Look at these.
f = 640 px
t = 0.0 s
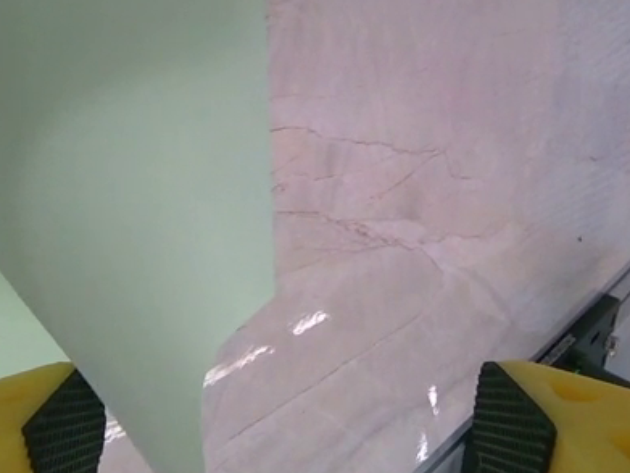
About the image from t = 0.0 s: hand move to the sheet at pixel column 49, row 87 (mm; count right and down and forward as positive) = (-45, -31, 44)
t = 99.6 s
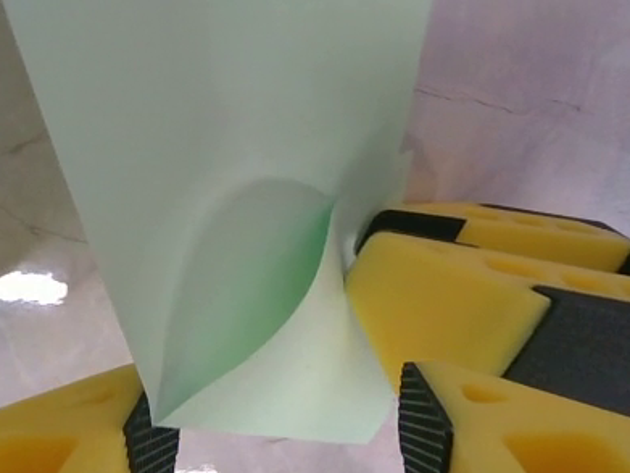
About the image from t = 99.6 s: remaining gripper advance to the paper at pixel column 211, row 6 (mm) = 35
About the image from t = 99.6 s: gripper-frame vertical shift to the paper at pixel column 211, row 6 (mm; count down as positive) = -49
